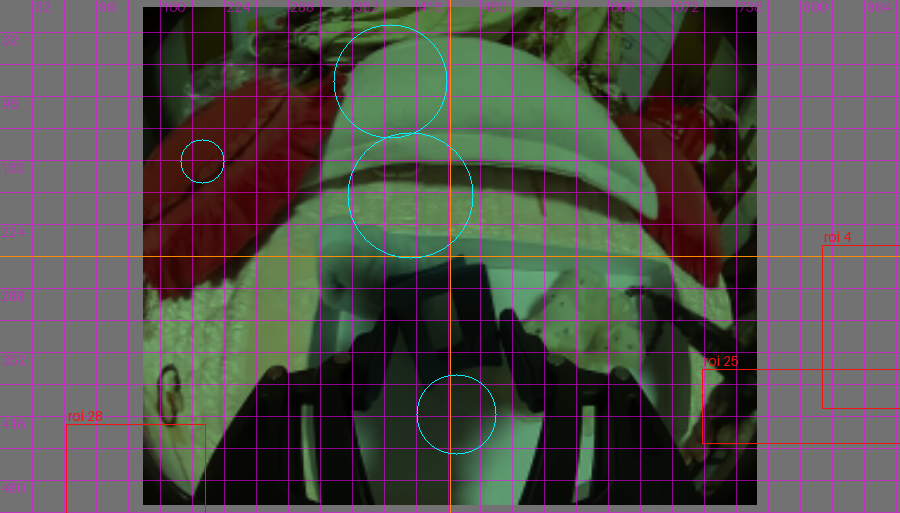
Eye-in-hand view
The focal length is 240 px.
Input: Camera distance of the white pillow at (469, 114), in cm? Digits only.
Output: 16.1
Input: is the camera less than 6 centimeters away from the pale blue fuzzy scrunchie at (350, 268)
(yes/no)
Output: no
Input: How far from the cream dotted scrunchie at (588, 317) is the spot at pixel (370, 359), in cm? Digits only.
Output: 14.2
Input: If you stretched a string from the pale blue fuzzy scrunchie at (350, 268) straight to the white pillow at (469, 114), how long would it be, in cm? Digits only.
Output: 14.5
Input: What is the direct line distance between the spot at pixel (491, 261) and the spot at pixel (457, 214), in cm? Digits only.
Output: 5.5
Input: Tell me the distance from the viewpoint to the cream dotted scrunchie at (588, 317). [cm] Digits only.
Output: 14.1
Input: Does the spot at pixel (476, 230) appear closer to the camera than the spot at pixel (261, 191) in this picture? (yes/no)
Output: no
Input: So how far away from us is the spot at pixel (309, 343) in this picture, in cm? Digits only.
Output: 10.6
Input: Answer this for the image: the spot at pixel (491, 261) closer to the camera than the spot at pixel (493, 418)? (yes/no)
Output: no
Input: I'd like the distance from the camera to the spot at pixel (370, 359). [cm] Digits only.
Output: 7.6
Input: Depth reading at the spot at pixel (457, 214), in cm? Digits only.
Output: 20.3
